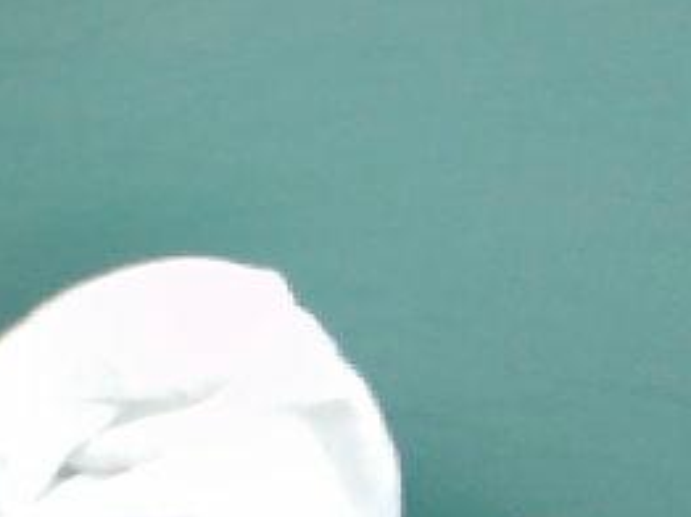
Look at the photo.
Q: is the camera less than 100 mm away from the spot at (687, 452)
A: no
Q: distance from camera to the spot at (576, 428)? [mm] No need to be exact.
A: 178 mm
Q: Could you estimate how far the spot at (241, 241) is from the camera? [mm] No need to be exact.
A: 173 mm
Q: Is the camera more than 340 mm away from the spot at (246, 431)?
A: no
Q: I'd like the distance from the camera to the spot at (315, 185). [mm] No need to be exact.
A: 175 mm
Q: From this vantage point, how far off is the spot at (581, 93)? [mm] No need to be exact.
A: 180 mm
